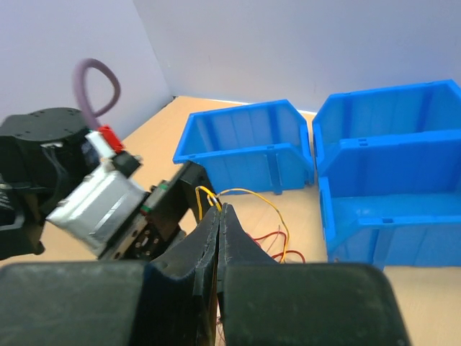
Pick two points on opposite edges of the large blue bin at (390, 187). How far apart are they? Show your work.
Actual span ≈ 18.1 cm
Edge pixels: (389, 136), (392, 265)
Apparent span = √((392 − 389)² + (265 − 136)²) = 129 px
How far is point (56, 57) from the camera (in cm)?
67.0
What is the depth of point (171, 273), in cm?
6.6
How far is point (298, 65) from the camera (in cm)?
63.8
